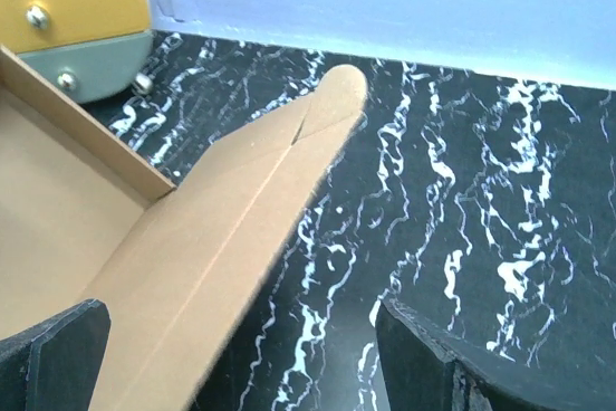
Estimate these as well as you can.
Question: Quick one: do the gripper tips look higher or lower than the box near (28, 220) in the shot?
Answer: In the shot, the gripper tips appear lower than the box near (28, 220).

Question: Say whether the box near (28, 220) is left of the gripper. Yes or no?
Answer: Yes.

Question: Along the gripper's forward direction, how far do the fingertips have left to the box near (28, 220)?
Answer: Around 218 millimetres forward.

